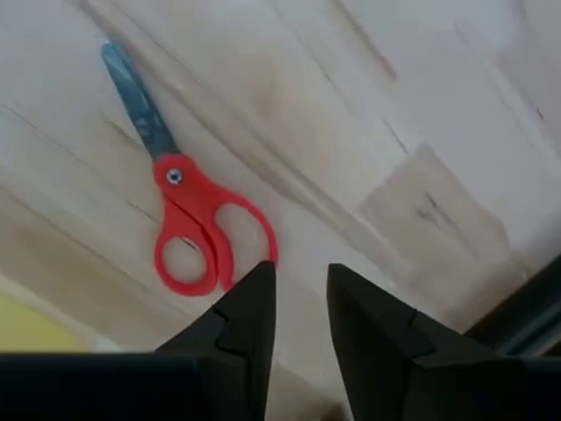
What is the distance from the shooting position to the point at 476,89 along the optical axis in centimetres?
17.1

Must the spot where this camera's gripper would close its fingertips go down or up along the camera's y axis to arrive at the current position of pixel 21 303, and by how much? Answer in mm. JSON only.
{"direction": "down", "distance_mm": 25}

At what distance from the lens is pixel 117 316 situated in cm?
18.3

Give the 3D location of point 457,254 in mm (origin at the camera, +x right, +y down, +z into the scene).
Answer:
(92, 23, 200)

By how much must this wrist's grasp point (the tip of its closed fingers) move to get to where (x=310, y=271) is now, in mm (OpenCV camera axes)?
(8, 12, 81)

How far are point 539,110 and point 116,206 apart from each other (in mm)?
198

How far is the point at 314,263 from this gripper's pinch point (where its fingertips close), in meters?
0.081

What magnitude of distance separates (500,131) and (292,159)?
9.9 cm

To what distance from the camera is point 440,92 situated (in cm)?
16.9

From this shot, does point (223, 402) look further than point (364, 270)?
No

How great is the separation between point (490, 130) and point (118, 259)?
0.183 metres

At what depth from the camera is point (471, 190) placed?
0.617 feet

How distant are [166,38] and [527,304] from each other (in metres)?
0.222

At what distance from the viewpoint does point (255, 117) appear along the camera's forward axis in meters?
0.161

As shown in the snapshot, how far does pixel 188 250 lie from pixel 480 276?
0.155 meters

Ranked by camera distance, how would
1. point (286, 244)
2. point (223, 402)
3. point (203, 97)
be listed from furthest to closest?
point (286, 244)
point (203, 97)
point (223, 402)

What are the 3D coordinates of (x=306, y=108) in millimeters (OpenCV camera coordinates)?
(11, -44, 163)

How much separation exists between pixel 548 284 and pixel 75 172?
0.243m

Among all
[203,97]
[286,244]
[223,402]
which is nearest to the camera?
[223,402]

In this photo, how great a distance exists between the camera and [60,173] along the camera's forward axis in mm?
156

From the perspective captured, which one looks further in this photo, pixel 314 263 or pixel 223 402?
pixel 314 263

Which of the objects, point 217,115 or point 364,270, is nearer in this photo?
point 217,115

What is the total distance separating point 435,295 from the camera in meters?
0.206

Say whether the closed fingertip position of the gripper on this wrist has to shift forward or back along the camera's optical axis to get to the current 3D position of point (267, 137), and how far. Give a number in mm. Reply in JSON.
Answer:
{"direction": "forward", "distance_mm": 55}

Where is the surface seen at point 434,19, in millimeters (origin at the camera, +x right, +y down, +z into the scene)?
(63, -79, 158)

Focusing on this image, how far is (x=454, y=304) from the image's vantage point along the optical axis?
0.210 meters

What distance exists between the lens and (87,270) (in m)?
0.173
